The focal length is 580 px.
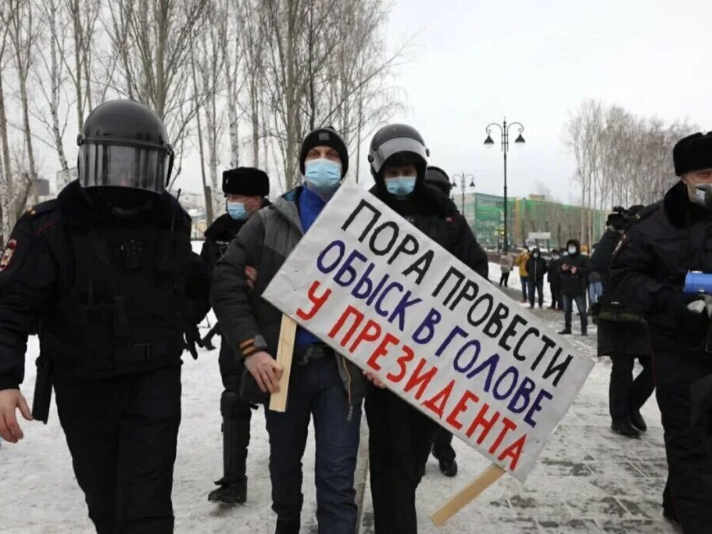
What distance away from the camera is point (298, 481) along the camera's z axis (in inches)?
105

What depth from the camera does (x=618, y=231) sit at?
6.85 meters

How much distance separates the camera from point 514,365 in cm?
254

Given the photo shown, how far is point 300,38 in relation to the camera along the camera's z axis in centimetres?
1199

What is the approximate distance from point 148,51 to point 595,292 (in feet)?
41.9

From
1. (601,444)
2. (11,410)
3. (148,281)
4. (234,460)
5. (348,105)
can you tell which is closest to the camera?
(11,410)

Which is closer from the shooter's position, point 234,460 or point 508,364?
point 508,364

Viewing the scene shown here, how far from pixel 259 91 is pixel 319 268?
1653cm

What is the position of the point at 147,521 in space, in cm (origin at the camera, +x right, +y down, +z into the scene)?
(-78, 96, 219)

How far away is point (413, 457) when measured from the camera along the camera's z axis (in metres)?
2.87

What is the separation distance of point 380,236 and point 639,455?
3304 millimetres

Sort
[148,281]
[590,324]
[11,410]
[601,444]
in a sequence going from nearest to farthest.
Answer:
[11,410] < [148,281] < [601,444] < [590,324]

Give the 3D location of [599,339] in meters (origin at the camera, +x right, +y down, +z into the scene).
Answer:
(2.35, 0.70, 5.53)

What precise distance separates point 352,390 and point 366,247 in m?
0.63

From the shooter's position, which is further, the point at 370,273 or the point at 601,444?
the point at 601,444

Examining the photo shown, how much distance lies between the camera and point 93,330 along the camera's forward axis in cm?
221

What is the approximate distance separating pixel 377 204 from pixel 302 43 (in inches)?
429

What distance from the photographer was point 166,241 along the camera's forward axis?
7.97ft

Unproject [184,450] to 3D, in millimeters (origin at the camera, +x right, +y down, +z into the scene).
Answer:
(-1352, 1452, 4606)

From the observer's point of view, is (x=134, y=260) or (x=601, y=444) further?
(x=601, y=444)

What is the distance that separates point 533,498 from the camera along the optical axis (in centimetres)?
368

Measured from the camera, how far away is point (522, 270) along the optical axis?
17.9 m

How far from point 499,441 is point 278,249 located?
4.27 feet
